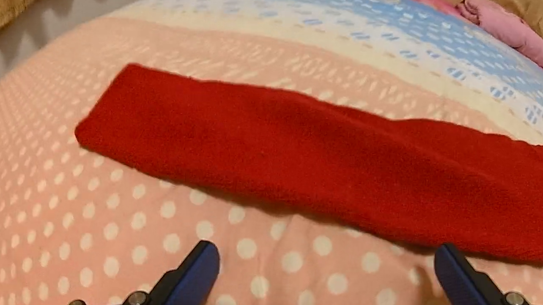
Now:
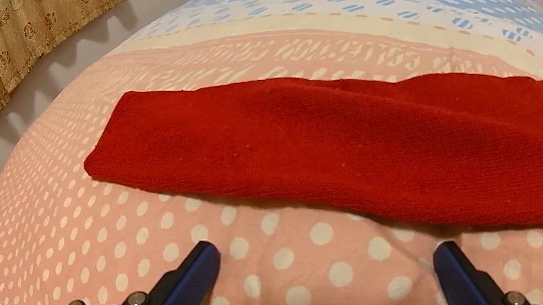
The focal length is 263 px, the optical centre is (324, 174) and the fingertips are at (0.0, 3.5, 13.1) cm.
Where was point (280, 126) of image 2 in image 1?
[291, 138]
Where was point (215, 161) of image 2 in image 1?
[225, 159]
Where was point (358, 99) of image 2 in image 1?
[364, 130]
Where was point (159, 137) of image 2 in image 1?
[163, 119]
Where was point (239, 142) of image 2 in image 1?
[250, 145]
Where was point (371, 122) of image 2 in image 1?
[373, 153]
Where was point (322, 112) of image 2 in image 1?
[331, 134]
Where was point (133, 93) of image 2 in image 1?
[136, 67]
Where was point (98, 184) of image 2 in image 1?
[87, 153]
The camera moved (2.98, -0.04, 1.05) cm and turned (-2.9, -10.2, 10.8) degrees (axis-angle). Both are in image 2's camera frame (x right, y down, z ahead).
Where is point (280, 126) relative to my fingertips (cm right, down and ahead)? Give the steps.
Same point in image 1: (291, 138)
Lens distortion: small
Without the rotation = (291, 138) rotated by (2.9, 10.2, -10.8) degrees = (330, 127)
Disparity in x = 330 - 280 = 50 px
Pixels from centre = 330 - 324 = 6 px
Depth = (focal length * move right - pixels from centre * move ahead) / disparity = (263 * 2.98 - 6 * 1.05) / 50 = (783.74 - 6.3) / 50 = 777.44 / 50 = 15.5 cm
Right of the camera = (x - centre x) * depth / focal length = (280 - 324) * 15.5 / 263 = -2.6 cm
Down from the camera = (y - centre y) * depth / focal length = (126 - 174) * 15.5 / 263 = -2.8 cm
Offset = (right, down, depth) - fingertips = (-2.6, -2.8, 15.5) - (0.0, 3.5, 13.1) = (-2.6, -6.3, 2.4) cm
Would closing now pinch that exact spot? no
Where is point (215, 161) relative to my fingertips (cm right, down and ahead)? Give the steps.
Same point in image 1: (225, 159)
Lens distortion: small
Without the rotation = (225, 159) rotated by (2.9, 10.2, -10.8) degrees = (273, 160)
Disparity in x = 273 - 215 = 58 px
Pixels from centre = 273 - 324 = -51 px
Depth = (focal length * move right - pixels from centre * move ahead) / disparity = (263 * 2.98 - (-51) * 1.05) / 58 = (783.74 - (-53.55)) / 58 = 837.29 / 58 = 14.4 cm
Right of the camera ≈ -6.4 cm
Down from the camera ≈ -0.8 cm
Offset = (right, down, depth) - fingertips = (-6.4, -0.8, 14.4) - (0.0, 3.5, 13.1) = (-6.4, -4.3, 1.3) cm
Would closing now pinch that exact spot? no
